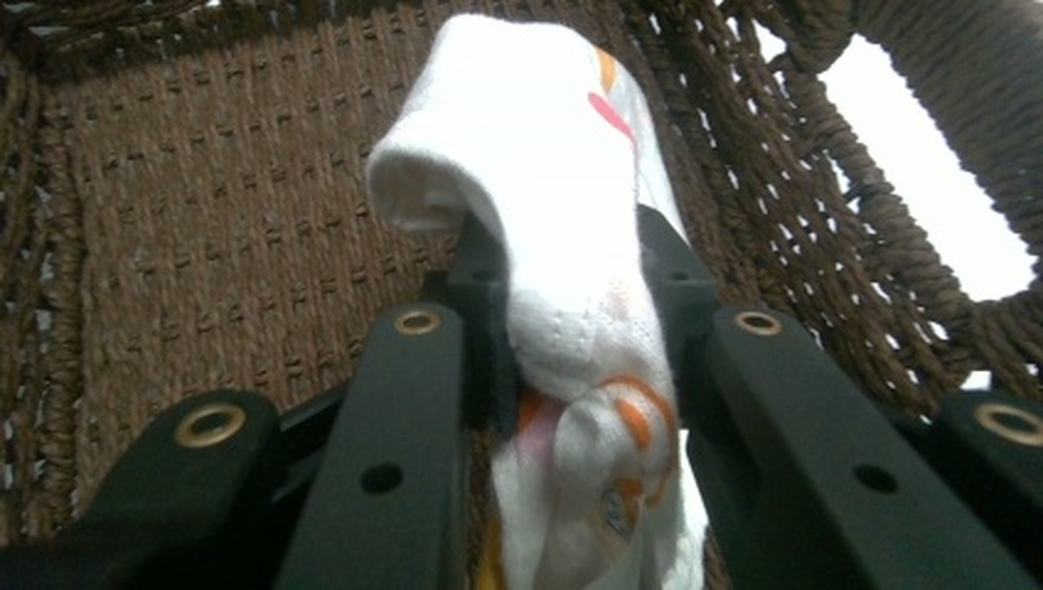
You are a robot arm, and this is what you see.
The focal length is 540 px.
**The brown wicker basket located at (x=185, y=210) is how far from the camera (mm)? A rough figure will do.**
The depth is 199 mm.

